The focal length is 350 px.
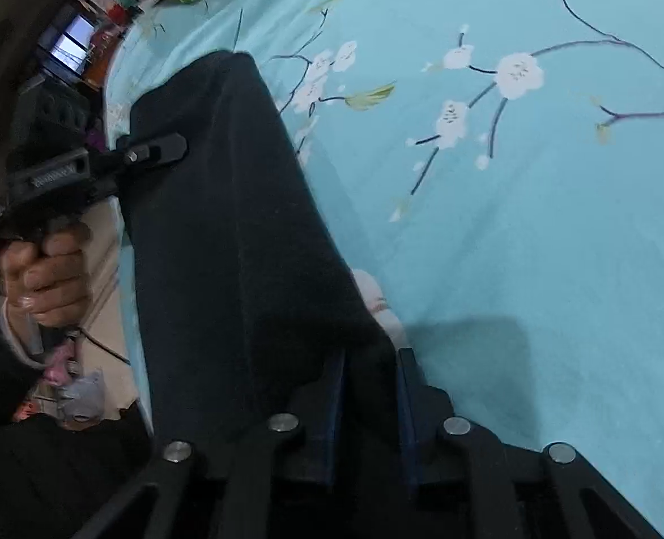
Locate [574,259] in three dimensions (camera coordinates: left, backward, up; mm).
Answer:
(-78, -93, 3)

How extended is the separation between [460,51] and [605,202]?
108 millimetres

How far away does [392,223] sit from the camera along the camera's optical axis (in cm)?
13.4

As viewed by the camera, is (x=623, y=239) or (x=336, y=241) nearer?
(x=623, y=239)

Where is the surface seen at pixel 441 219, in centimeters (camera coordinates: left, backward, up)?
(-4.0, -12.4, 1.9)

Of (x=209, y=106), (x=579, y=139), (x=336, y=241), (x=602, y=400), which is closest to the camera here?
(x=602, y=400)

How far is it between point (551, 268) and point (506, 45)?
116 mm

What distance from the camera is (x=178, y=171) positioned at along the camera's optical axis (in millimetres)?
214

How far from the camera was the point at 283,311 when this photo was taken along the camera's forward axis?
126 millimetres

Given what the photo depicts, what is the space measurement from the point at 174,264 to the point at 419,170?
13.8 centimetres

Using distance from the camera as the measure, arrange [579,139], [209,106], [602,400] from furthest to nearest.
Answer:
[209,106], [579,139], [602,400]

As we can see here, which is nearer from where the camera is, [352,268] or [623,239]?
[623,239]

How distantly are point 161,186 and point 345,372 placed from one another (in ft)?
0.606

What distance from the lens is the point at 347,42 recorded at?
194 millimetres

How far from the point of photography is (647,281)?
0.076 metres

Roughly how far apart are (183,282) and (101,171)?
106 mm

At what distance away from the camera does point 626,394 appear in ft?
0.235

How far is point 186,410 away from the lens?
0.143 metres

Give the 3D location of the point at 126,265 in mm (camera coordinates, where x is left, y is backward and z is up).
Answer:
(177, -262, 3)

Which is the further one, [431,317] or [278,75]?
[278,75]

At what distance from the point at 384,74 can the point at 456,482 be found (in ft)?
0.604

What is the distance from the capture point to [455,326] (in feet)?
0.357

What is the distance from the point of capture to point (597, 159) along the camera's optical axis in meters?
0.094
